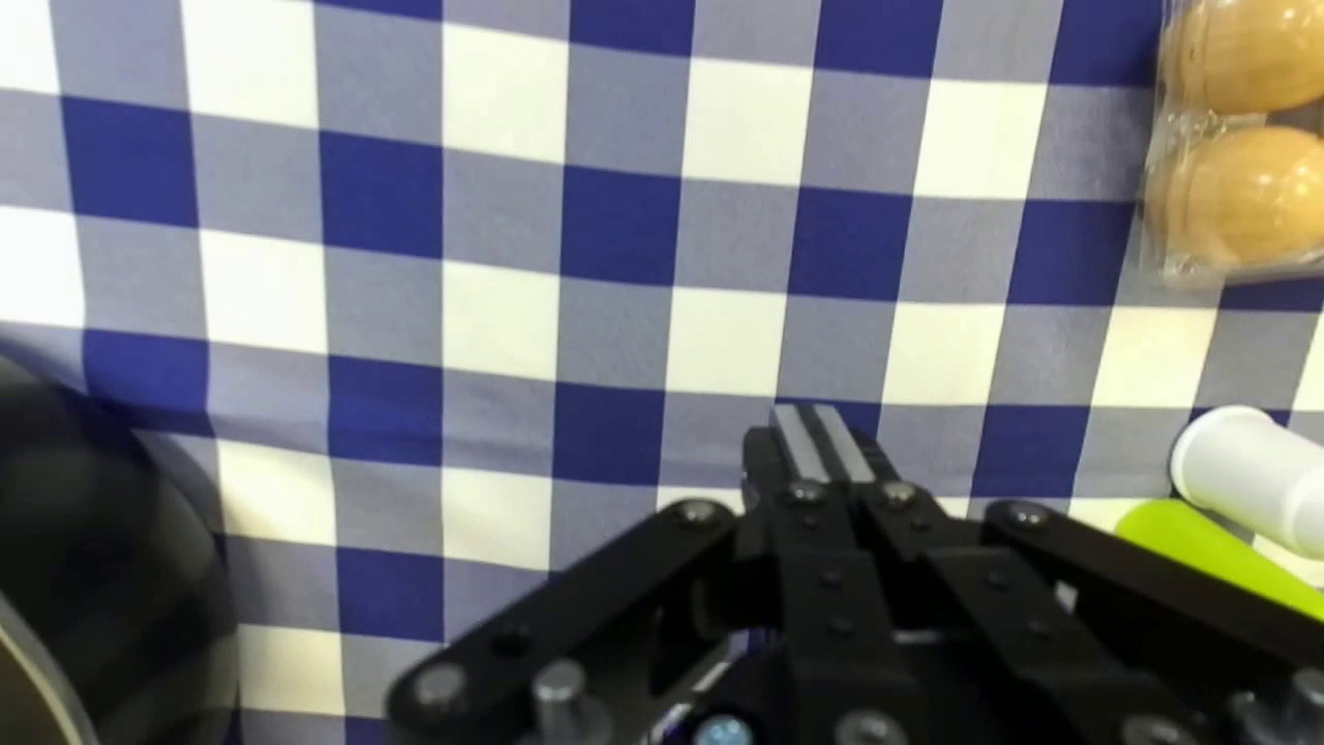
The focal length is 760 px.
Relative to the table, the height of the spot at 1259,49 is 0.05 metres.
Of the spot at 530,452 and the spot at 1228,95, the spot at 530,452 is lower.
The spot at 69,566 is 0.08 metres above the table.
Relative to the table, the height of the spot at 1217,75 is 0.05 metres.
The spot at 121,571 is 0.06 metres above the table.
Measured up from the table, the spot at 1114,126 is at 0.00 metres.
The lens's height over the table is 0.29 metres.
